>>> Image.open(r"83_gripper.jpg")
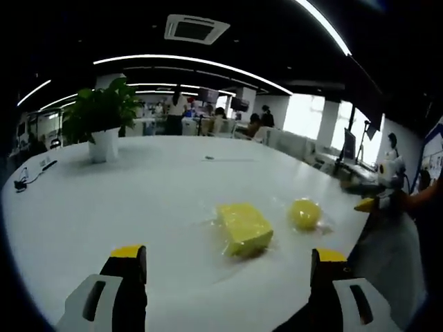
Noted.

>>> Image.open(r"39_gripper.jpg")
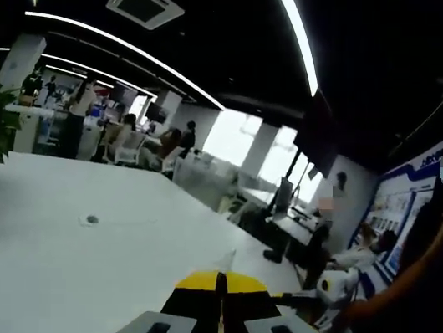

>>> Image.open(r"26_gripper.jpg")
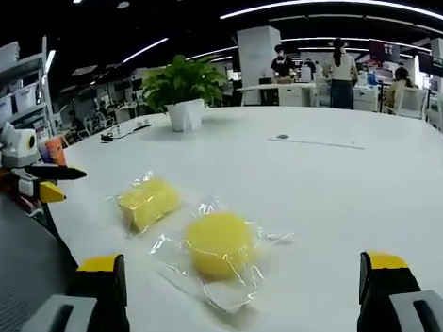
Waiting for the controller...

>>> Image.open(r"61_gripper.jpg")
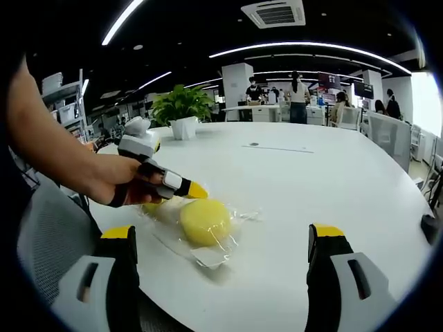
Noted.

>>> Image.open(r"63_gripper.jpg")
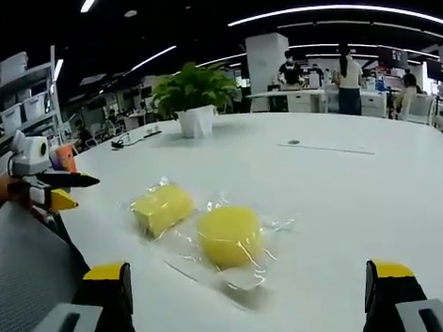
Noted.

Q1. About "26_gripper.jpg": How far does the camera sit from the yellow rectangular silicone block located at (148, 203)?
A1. 29.6 centimetres

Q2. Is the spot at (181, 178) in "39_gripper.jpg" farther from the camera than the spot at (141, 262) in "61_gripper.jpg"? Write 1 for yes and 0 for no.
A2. 1

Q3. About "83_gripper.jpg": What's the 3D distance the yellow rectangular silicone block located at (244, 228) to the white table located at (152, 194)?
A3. 22.8 centimetres

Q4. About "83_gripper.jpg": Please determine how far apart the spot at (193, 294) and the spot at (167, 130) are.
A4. 286.2 centimetres

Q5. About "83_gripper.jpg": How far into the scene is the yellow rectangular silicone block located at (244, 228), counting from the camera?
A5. 21.0 centimetres

